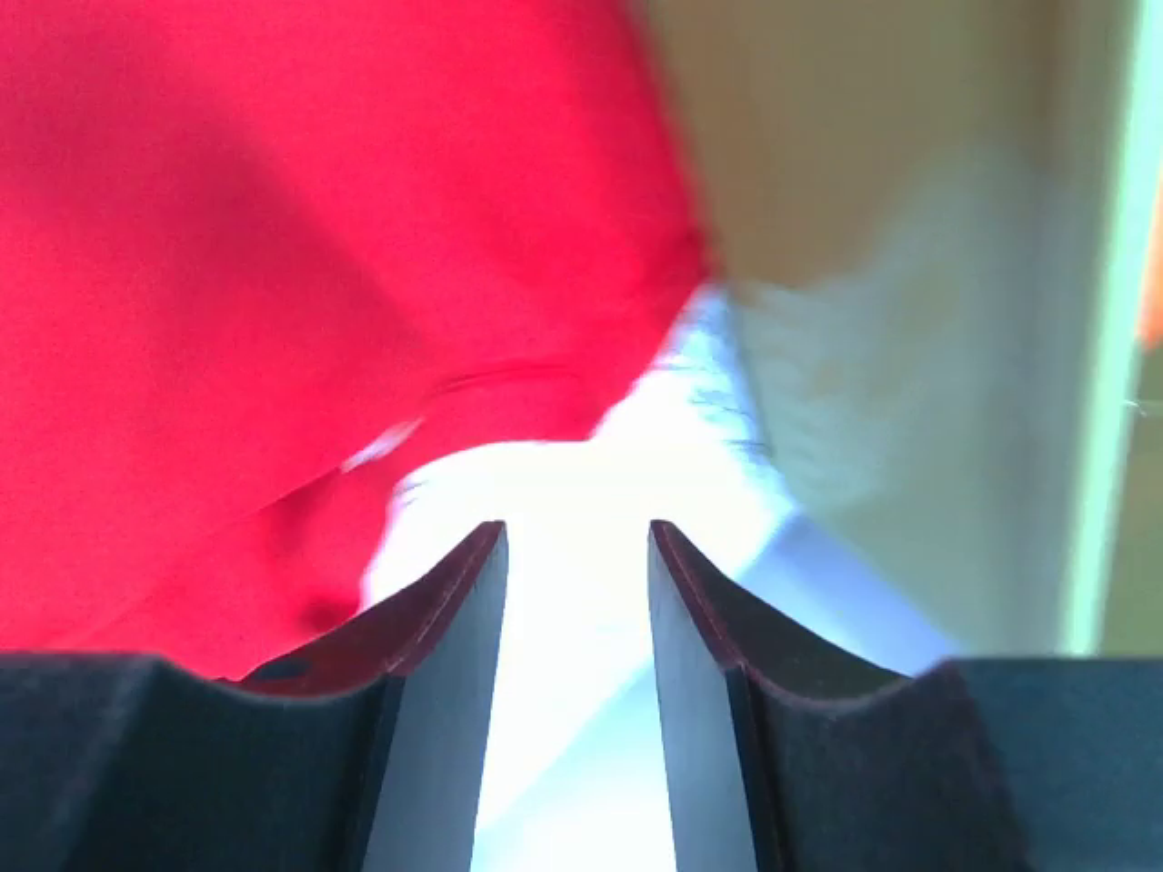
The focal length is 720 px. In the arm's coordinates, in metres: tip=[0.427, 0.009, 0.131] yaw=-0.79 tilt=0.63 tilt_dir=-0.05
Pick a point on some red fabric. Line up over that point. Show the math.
Red fabric: pixel (300, 227)
Going straight down, the gripper lands at: (425, 372)
Offset right in the picture ≈ -0.032 m
Offset up in the picture ≈ 0.050 m
Picture right, in the arm's axes = (cos(yaw), sin(yaw)) = (cos(-0.79), sin(-0.79)) = (0.704, -0.710)
Picture up, in the arm's axes = (-sin(yaw), cos(yaw)) = (0.710, 0.704)
Move = offset right × picture right + offset up × picture up = -0.032 × (0.704, -0.710) + 0.050 × (0.710, 0.704) = (0.013, 0.058) m
Goal = tip + move = (0.427, 0.009) + (0.013, 0.058) = (0.440, 0.067) m
Distance to move = √(0.013² + 0.058²) = 0.059 m
Lined up to begin with (within 0.02 m)? 0.059 ≥ 0.02, so no
